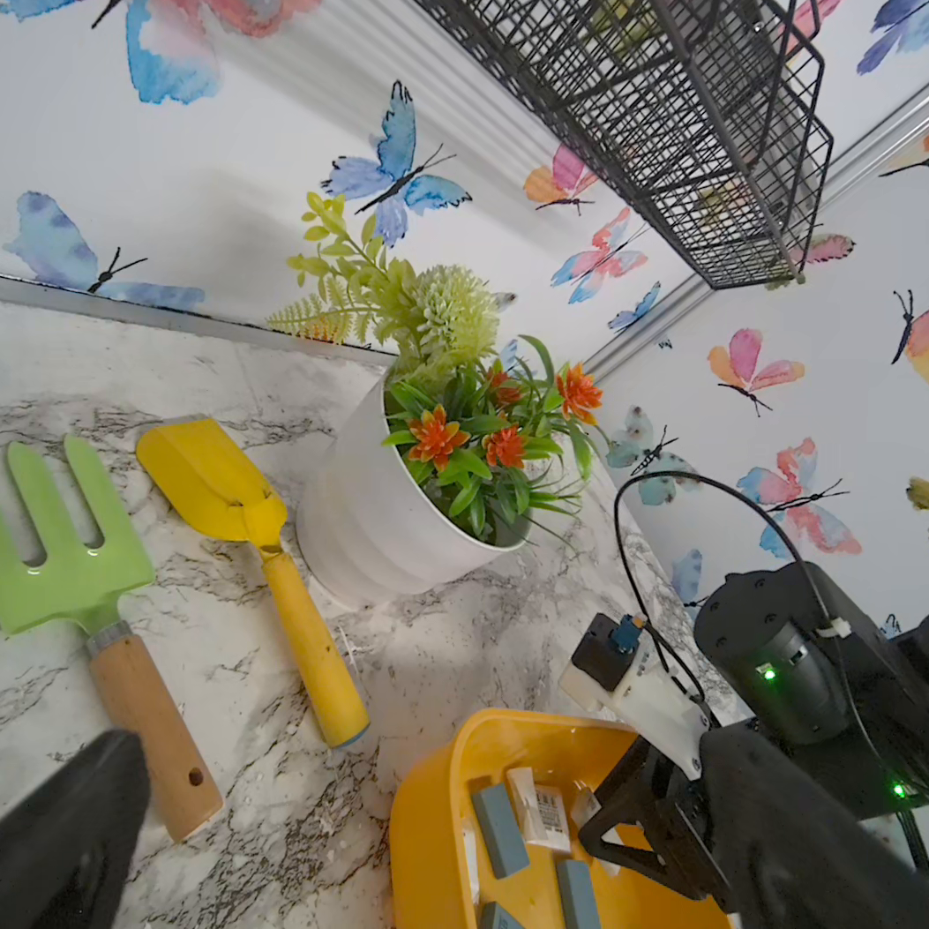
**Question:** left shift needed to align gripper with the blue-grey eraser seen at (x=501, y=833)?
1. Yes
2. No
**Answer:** 2

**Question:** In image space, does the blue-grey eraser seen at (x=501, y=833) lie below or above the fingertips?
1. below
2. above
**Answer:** 1

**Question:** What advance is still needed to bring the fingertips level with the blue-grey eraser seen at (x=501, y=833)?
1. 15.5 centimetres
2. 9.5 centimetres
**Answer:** 1

